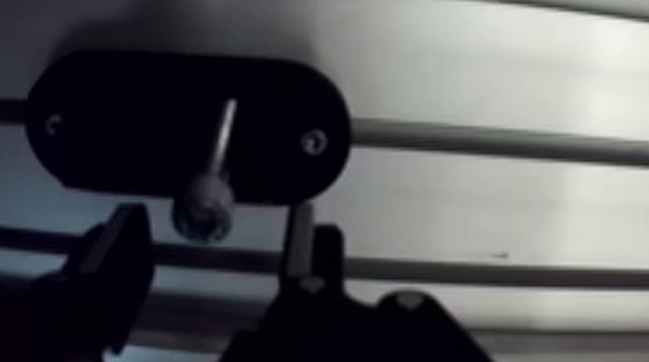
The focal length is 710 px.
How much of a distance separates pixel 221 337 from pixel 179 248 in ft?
0.115

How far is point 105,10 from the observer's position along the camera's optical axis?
0.206m

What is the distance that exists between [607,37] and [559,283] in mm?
92

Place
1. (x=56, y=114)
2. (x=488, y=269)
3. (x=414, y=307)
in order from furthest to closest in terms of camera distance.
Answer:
(x=488, y=269)
(x=56, y=114)
(x=414, y=307)

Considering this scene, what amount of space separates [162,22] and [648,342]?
0.214 m

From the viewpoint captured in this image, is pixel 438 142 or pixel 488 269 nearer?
pixel 438 142

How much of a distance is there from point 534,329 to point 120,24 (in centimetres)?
18.2

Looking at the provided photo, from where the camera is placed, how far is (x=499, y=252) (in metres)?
0.238

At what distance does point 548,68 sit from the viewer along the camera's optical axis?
0.210 meters

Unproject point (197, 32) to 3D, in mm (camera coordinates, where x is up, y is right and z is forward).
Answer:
(45, -39, 209)

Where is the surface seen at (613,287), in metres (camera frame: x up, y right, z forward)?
(-0.040, 0.107, 0.245)

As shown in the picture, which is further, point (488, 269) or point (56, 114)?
point (488, 269)

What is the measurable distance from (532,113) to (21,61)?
166 millimetres

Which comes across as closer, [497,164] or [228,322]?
[497,164]

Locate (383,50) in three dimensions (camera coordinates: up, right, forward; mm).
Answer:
(39, 18, 210)

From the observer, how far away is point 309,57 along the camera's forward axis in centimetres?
21.1

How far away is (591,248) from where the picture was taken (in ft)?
0.776

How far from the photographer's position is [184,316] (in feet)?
0.821

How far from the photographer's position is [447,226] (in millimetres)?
234

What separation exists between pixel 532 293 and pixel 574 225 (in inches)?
1.22

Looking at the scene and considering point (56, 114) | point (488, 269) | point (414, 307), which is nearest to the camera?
point (414, 307)

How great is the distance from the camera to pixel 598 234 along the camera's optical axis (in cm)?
23.4

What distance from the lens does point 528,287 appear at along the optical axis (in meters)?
0.246
